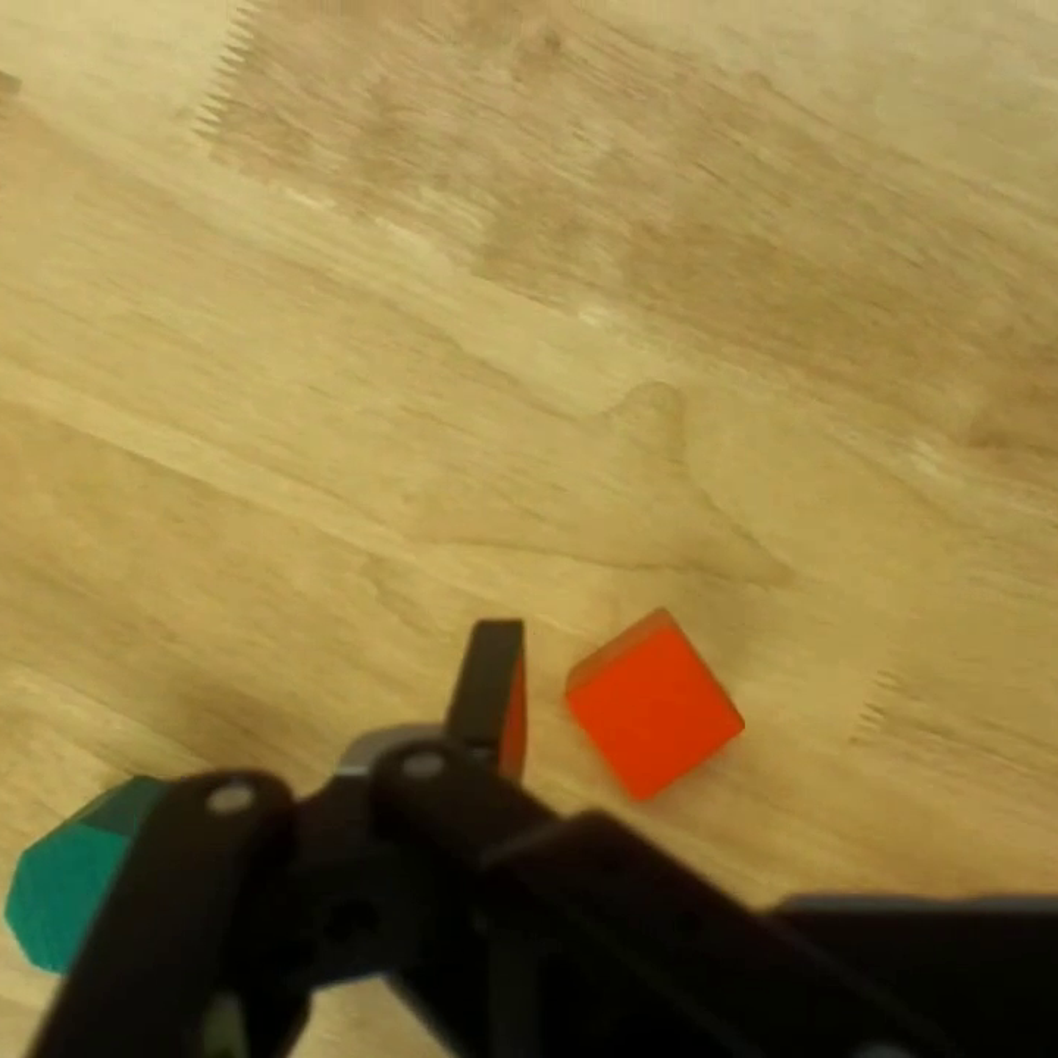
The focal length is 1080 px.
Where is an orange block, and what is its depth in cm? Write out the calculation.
Location: (653, 707)
Edges: (608, 644), (693, 766)
Apparent size = √((693 − 608)² + (766 − 644)²) = 149 px
Actual size ≈ 3.6 cm
Depth = focal length × actual size / apparent size = 1080 × 3.6 / 149 = 26.1 cm
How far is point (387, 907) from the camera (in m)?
0.115
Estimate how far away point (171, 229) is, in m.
0.276
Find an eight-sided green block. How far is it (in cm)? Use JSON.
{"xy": [65, 864], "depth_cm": 25.2}
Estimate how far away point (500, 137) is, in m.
0.276
